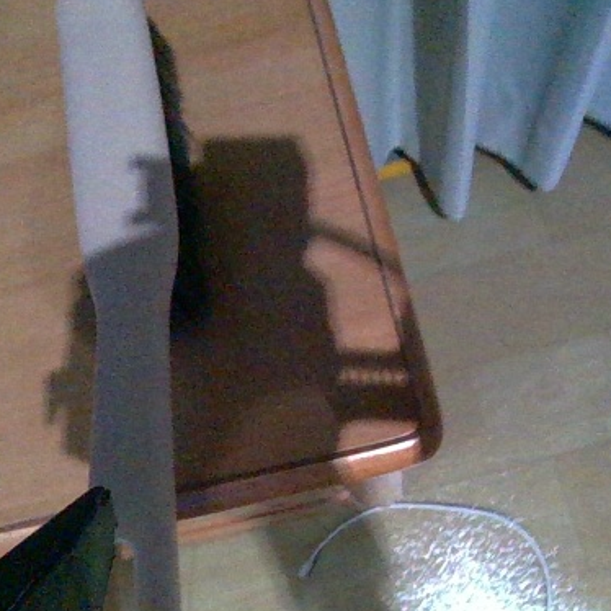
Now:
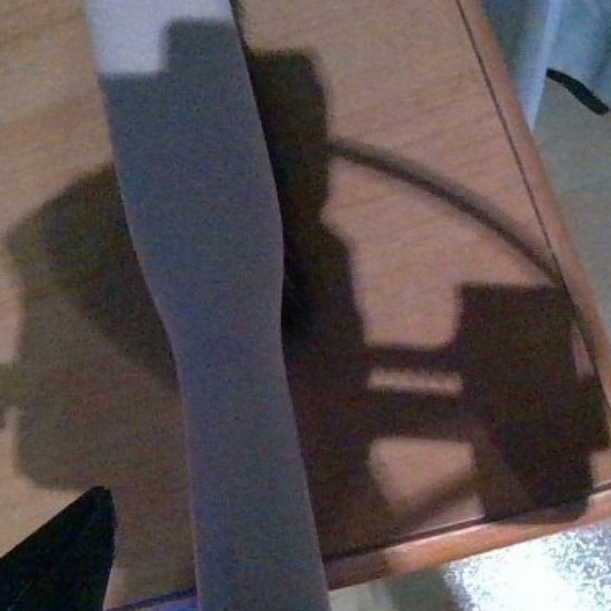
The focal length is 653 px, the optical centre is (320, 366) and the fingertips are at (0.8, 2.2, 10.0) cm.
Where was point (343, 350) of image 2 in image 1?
[228, 337]
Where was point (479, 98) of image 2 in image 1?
[343, 164]
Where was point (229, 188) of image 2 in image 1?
[144, 217]
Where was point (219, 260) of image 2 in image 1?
[130, 262]
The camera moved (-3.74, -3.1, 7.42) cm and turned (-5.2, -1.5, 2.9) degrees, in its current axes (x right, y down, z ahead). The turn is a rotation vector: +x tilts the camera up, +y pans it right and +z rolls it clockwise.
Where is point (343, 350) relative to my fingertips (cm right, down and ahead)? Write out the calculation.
Match in image 1: (228, 337)
Lens distortion: small
Corrected for the turn = (228, 337) rotated by (5.2, 1.5, -2.9) degrees = (242, 282)
Shift in x = 242 - 343 = -101 px
Pixels from centre = 242 - 320 = -78 px
Depth = (focal length * move right - pixels from centre * move ahead) / shift = (653 * (-3.74) - (-78) * 7.42) / (-101) = (-2442.22 - (-578.76)) / (-101) = -1863.46 / (-101) = 18.5 cm
Right of the camera = (x - centre x) * depth / focal length = (343 - 320) * 18.5 / 653 = 0.7 cm
Down from the camera = (y - centre y) * depth / focal length = (350 - 366) * 18.5 / 653 = -0.5 cm
From the fingertips = (right, down, depth) - fingertips = (0.7, -0.5, 18.5) - (0.8, 2.2, 10.0) = (-0.1, -2.7, 8.5) cm
Would closing now pinch that exact spot? no
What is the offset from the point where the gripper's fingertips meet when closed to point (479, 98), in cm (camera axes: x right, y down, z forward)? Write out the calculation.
Match in image 1: (343, 164)
Lens distortion: small
Corrected for the turn = (343, 164) rotated by (5.2, 1.5, -2.9) degrees = (349, 95)
Shift in x = 349 - 479 = -130 px
Pixels from centre = 349 - 320 = 29 px
Depth = (focal length * move right - pixels from centre * move ahead) / shift = (653 * (-3.74) - 29 * 7.42) / (-130) = (-2442.22 - 215.18) / (-130) = -2657.4 / (-130) = 20.4 cm
Right of the camera = (x - centre x) * depth / focal length = (479 - 320) * 20.4 / 653 = 5.0 cm
Down from the camera = (y - centre y) * depth / focal length = (98 - 366) * 20.4 / 653 = -8.4 cm
From the fingertips = (right, down, depth) - fingertips = (5.0, -8.4, 20.4) - (0.8, 2.2, 10.0) = (4.2, -10.6, 10.4) cm
Would closing now pinch that exact spot? no
